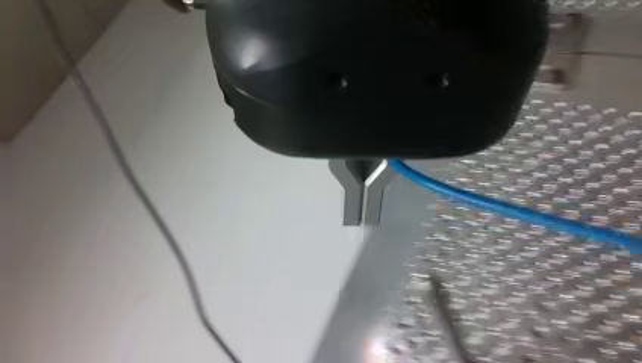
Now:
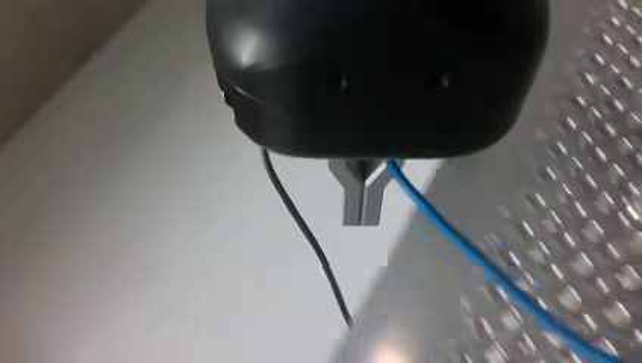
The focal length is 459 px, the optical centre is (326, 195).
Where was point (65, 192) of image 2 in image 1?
[54, 312]
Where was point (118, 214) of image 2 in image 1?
[97, 337]
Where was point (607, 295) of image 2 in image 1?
out of view
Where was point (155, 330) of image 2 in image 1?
out of view
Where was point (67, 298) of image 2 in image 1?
out of view
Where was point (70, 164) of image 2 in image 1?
[57, 282]
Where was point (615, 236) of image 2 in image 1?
out of view
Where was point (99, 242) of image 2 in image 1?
out of view
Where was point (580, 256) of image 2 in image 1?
out of view
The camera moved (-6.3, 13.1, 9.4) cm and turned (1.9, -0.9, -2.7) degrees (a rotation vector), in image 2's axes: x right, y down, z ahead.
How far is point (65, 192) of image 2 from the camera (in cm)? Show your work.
Same point in image 1: (54, 312)
Lens distortion: small
Corrected for the turn = (54, 312) rotated by (-1.9, 0.9, 2.7) degrees = (56, 314)
Disparity in y = 314 − 192 = 122 px
Pixels from centre = 314 − 195 = 119 px
Depth = (focal length × move down − pixels from centre × move ahead) / disparity = (459 × 13.1 − 119 × 9.4) / 122 = (6012.9 − 1118.6) / 122 = 4894.3 / 122 = 40.1 cm
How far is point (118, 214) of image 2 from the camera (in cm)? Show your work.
Same point in image 1: (97, 337)
Lens distortion: small
Corrected for the turn = (97, 337) rotated by (-1.9, 0.9, 2.7) degrees = (97, 342)
Disparity in y = 342 − 214 = 128 px
Pixels from centre = 342 − 195 = 147 px
Depth = (focal length × move down − pixels from centre × move ahead) / disparity = (459 × 13.1 − 147 × 9.4) / 128 = (6012.9 − 1381.8) / 128 = 4631.1 / 128 = 36.2 cm
